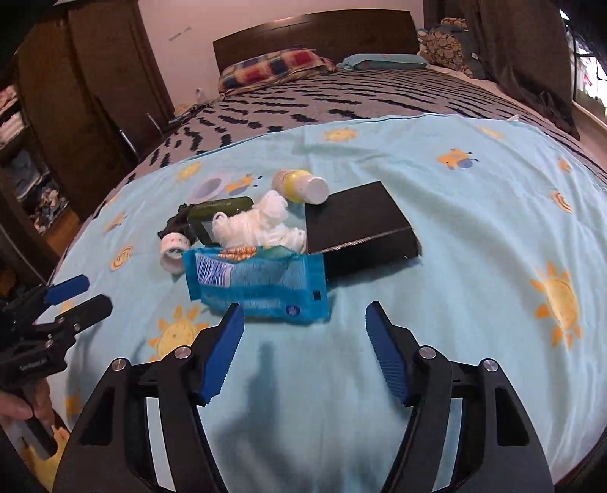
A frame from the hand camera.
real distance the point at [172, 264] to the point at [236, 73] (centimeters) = 137.3
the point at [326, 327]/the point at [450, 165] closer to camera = point at [326, 327]
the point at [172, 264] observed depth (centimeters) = 19.3
